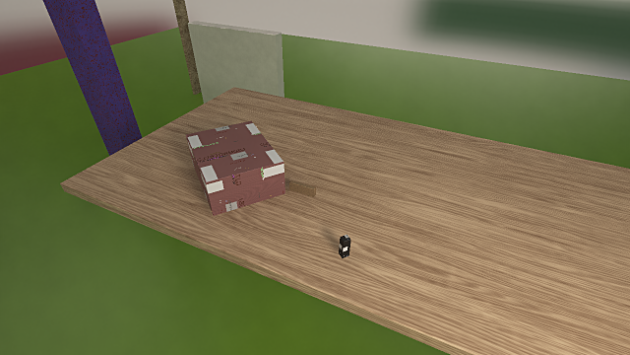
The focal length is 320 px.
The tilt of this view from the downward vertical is 53°.
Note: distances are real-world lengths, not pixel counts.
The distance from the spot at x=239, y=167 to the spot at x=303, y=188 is 6.6 in.
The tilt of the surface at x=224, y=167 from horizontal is 0°.
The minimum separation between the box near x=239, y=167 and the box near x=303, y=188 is 0.6 in.
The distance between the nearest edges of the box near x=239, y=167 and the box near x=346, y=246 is 9.0 in.
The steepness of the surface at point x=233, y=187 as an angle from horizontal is 90°.
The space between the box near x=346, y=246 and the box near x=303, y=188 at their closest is 7.2 in.
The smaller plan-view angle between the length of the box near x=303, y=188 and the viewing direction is 66°.
